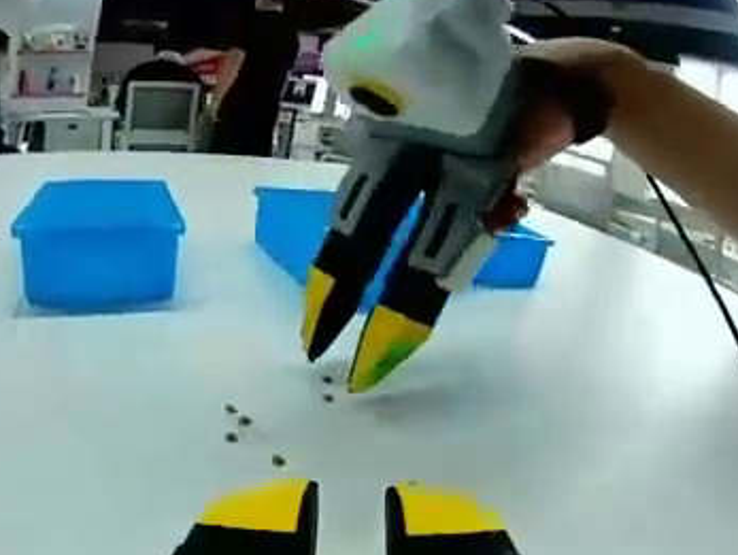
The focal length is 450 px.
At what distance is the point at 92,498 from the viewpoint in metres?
0.13

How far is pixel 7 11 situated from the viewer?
265.8 cm

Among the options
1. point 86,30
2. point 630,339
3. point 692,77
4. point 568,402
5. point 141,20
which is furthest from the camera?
point 141,20

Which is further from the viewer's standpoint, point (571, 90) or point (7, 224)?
point (7, 224)

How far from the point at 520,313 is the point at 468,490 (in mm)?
245

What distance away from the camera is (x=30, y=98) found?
2660mm

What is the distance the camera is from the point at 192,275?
33.8cm

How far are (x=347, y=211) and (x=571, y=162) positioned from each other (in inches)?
91.51

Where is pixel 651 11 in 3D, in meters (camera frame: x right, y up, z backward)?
(2.707, 2.476, -3.033)

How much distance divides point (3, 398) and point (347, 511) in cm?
16.9

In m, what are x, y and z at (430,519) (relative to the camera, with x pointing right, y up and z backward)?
(0.015, -0.055, -0.091)

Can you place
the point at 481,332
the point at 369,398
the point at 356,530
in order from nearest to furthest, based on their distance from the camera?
the point at 356,530 < the point at 369,398 < the point at 481,332

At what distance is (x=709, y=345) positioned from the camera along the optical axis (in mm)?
413

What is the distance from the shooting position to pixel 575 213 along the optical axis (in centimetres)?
220.7

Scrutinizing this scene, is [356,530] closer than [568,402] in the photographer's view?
Yes

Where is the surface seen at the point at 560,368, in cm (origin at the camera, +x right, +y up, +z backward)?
(14.2, -6.7, -30.5)

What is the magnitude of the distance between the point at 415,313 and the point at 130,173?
0.67 m

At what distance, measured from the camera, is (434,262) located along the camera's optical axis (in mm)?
200

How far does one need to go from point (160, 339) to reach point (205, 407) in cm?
6.8

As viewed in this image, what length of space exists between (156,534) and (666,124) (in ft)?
0.97

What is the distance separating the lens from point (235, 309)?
29.9 cm

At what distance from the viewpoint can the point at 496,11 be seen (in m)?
0.15

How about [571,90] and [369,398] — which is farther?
[369,398]
